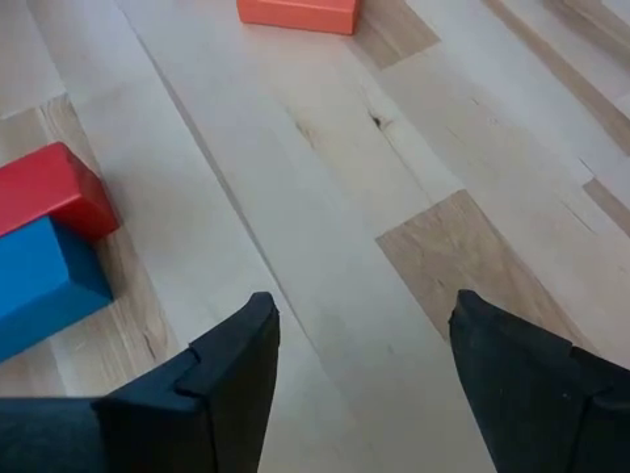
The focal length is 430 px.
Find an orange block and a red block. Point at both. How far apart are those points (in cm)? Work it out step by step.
Orange block: at (330, 19), depth ≈ 21.0 cm
Red block: at (45, 184), depth ≈ 15.6 cm
Gap across the image ≈ 13.9 cm
Depth gap = 21.0 - 15.6 = 5.4 cm
Distance = √(gap across the image² + depth gap²) = √(13.9² + 5.4²) = 14.9 cm
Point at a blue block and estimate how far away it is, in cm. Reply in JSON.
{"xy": [24, 287], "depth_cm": 14.1}
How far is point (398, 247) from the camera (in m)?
0.17
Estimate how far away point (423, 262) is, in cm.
17.1
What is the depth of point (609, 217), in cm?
17.6
